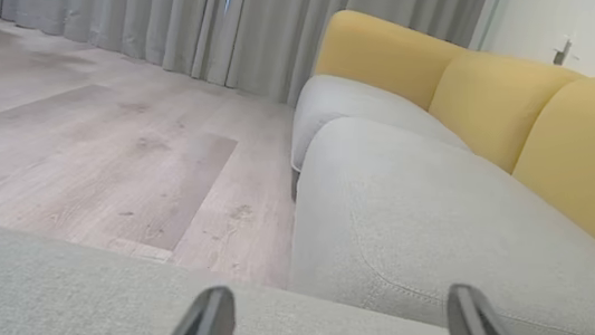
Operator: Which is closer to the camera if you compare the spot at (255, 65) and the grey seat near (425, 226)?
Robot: The grey seat near (425, 226)
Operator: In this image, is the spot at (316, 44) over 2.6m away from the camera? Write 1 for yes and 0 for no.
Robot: 1
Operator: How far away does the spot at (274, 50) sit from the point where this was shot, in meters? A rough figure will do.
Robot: 3.67m
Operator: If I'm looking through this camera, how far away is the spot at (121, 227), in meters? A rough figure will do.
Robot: 1.30m
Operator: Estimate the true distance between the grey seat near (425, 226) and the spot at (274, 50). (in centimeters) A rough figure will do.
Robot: 306cm
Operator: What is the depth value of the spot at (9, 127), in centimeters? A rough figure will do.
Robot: 176cm
